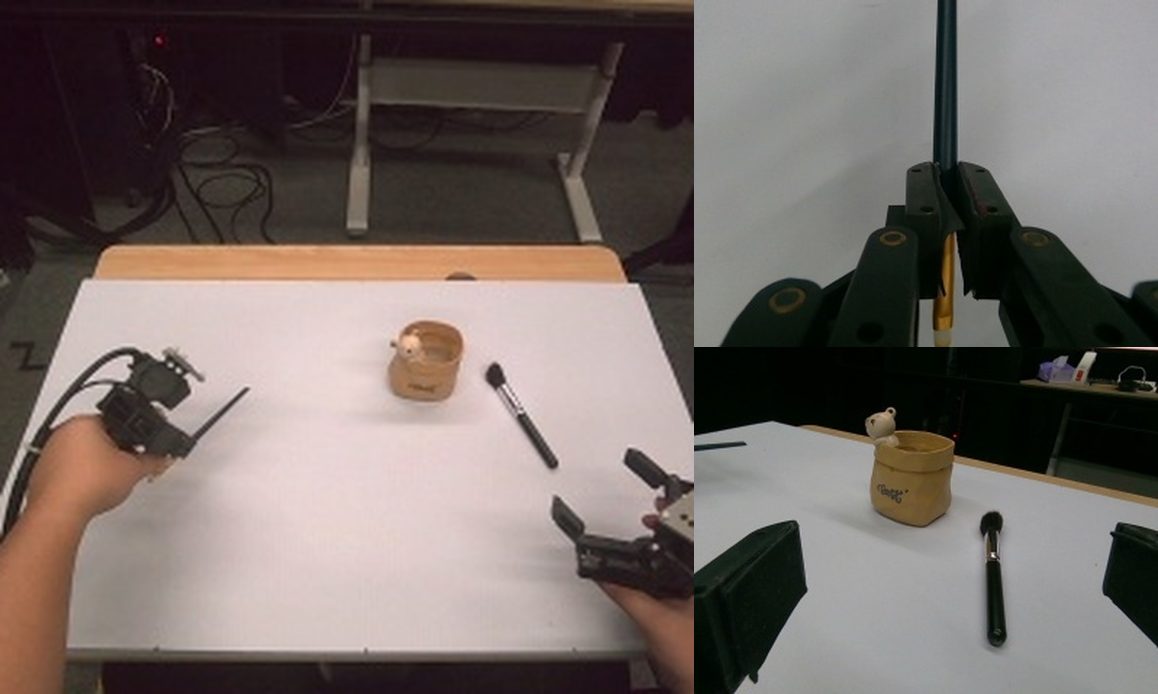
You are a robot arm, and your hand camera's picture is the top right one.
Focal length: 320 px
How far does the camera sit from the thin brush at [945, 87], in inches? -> roughly 3.7 inches
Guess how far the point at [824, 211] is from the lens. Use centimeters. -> roughly 14.5 centimeters
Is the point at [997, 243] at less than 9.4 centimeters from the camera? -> yes
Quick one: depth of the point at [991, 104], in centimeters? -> roughly 14.8 centimeters
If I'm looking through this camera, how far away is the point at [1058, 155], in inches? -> roughly 5.9 inches
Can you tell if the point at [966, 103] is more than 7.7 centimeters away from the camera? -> yes
